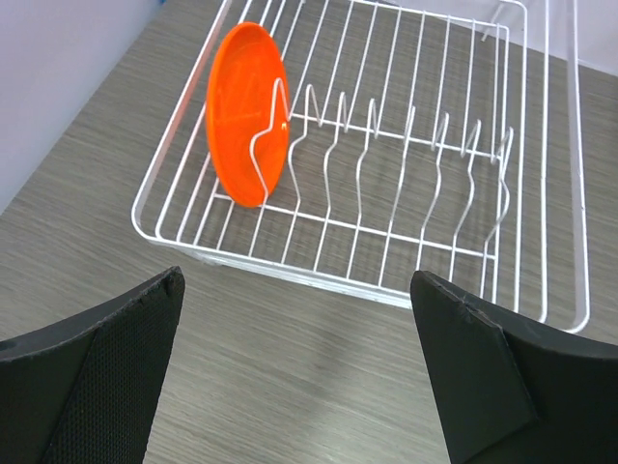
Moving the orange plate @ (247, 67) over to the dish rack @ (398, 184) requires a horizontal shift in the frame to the right.
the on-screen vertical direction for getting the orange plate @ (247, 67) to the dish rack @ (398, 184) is down
